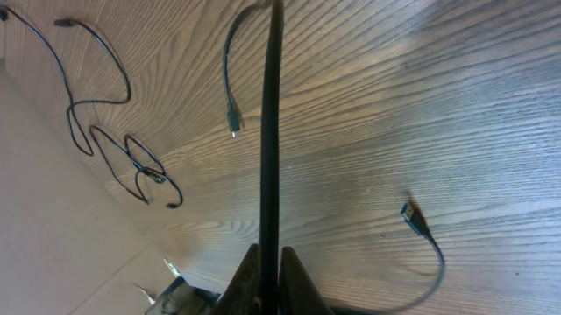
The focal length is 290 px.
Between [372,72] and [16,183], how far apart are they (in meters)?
0.891

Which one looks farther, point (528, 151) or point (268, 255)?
point (528, 151)

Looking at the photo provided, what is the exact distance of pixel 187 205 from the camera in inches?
23.03

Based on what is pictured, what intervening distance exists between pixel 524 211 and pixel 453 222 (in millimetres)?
57

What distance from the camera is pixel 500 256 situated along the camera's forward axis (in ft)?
0.882

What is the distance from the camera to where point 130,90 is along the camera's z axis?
17.98 inches

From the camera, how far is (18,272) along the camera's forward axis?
67.6cm

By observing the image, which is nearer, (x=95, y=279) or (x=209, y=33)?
(x=209, y=33)

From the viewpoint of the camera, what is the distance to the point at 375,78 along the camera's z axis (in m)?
0.238

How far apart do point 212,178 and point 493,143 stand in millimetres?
376

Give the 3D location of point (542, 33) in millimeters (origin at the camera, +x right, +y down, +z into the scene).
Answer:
(159, -74, 171)

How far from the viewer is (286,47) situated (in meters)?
0.267

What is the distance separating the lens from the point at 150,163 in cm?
56.5

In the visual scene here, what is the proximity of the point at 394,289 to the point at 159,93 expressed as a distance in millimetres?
429

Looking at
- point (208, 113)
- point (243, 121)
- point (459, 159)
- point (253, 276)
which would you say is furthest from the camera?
point (208, 113)

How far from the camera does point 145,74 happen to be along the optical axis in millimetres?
410

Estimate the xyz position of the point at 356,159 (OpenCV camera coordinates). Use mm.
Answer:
(81, 4, 296)

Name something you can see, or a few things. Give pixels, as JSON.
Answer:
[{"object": "cable", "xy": [272, 131]}]
